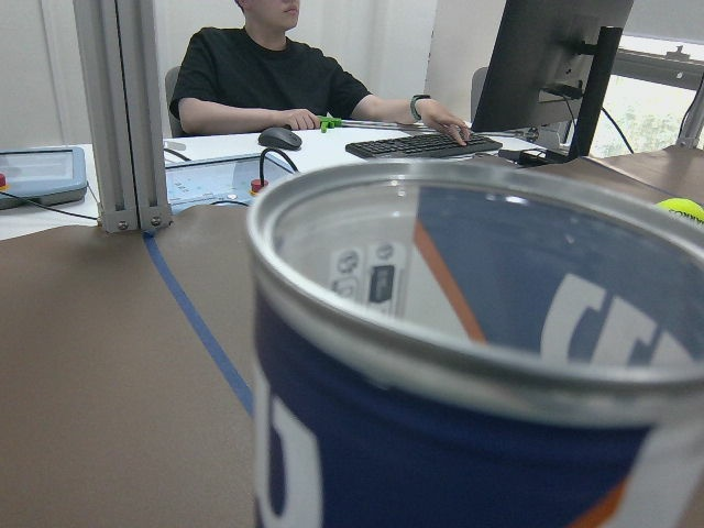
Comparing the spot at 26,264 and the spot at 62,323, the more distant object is the spot at 26,264.
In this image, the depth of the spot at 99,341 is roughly 374 mm.
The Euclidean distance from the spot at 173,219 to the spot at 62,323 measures 198 mm.
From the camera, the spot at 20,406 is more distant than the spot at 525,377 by 216 mm.
